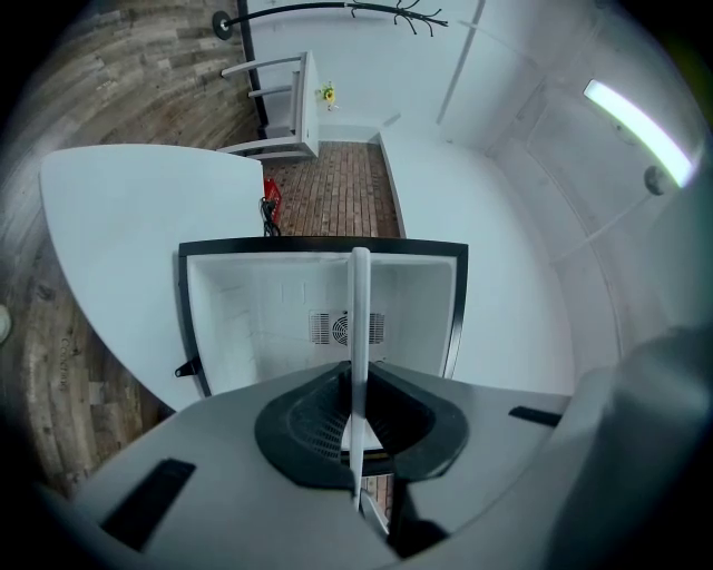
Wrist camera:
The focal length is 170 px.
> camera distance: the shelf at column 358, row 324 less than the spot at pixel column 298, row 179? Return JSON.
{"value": true}
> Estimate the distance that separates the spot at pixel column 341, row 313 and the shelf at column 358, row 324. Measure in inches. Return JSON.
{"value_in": 13.8}
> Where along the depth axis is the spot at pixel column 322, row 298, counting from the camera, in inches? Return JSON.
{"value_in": 16.9}
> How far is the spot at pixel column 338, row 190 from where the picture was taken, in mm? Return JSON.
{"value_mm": 1266}
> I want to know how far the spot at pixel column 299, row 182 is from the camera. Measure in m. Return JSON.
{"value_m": 1.279}
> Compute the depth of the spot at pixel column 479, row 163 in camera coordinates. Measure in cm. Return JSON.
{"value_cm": 155.6}
